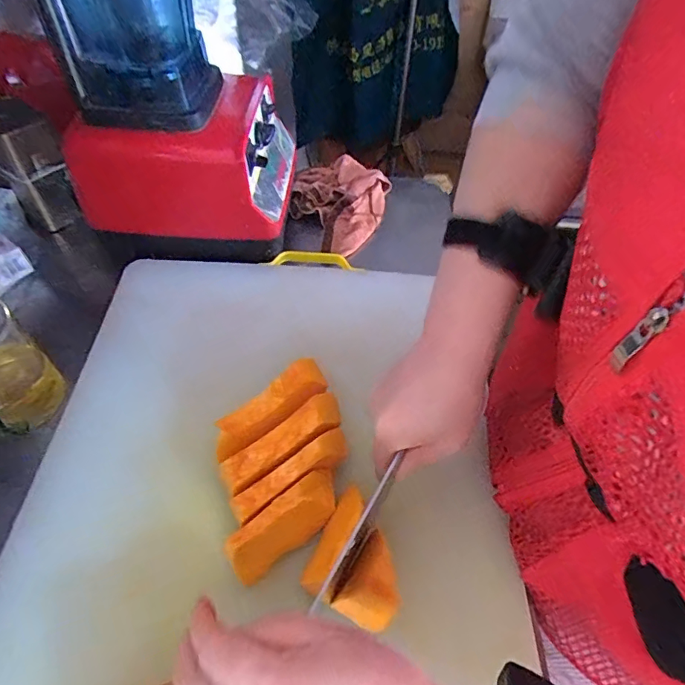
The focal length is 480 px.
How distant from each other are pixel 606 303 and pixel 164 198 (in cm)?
46.8

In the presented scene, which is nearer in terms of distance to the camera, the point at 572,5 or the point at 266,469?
the point at 572,5

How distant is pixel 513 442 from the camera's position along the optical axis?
0.366m

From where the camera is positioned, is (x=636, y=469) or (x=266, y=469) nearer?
(x=636, y=469)

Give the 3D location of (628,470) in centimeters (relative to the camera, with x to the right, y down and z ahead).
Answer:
(12.6, 5.6, 21.0)

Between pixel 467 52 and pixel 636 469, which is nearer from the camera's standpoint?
pixel 636 469

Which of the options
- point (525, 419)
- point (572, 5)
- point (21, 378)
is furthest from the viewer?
point (21, 378)

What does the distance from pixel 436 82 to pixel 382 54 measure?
0.185m

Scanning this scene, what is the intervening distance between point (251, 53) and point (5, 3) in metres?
0.335

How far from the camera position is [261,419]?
39.7 cm

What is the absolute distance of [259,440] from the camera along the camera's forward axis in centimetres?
38.1

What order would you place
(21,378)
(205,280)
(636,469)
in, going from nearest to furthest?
1. (636,469)
2. (21,378)
3. (205,280)

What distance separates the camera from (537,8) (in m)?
0.275

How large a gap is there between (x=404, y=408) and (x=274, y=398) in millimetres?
134

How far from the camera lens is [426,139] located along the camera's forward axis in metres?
1.171

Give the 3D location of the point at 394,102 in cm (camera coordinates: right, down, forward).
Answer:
(11.2, -51.9, 104.7)

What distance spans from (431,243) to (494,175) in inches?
18.67

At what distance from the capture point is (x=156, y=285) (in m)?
0.527

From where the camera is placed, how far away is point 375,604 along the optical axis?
0.315 meters

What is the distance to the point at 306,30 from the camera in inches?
31.77

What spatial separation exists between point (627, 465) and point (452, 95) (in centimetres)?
111.6

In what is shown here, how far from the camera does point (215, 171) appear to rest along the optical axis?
0.501m

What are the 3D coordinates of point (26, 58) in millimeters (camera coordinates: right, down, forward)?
(-556, -499, 849)
